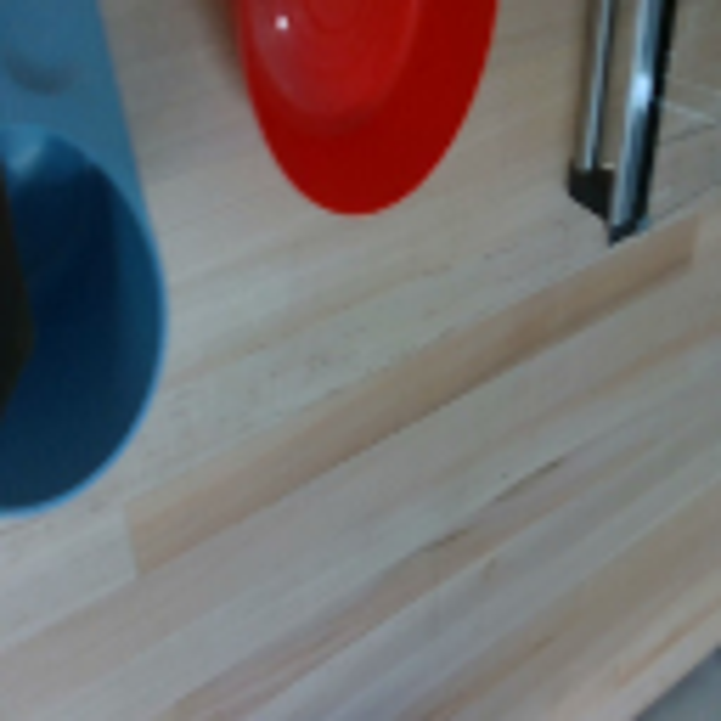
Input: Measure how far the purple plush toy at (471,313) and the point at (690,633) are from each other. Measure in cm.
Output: This image doesn't seem to have a purple plush toy in it.
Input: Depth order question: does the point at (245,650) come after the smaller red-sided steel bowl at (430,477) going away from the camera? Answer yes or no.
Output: The camera can't see the smaller red-sided steel bowl from here.
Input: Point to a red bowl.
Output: (363,98)
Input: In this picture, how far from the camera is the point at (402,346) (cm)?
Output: 39.3 centimeters
